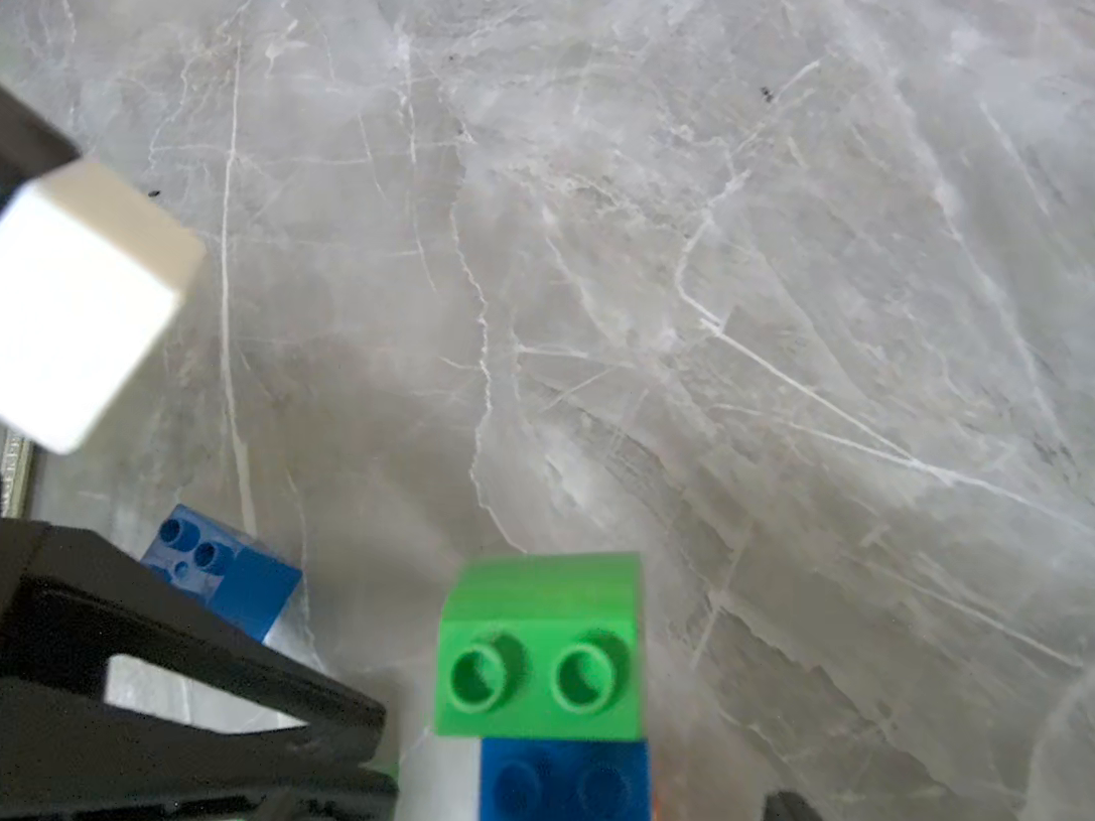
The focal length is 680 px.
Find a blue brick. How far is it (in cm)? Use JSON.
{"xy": [195, 556], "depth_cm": 21.6}
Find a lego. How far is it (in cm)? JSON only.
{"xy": [538, 614], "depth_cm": 10.9}
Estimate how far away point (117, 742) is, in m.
0.110
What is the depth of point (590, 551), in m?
0.236
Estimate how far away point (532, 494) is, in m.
0.246
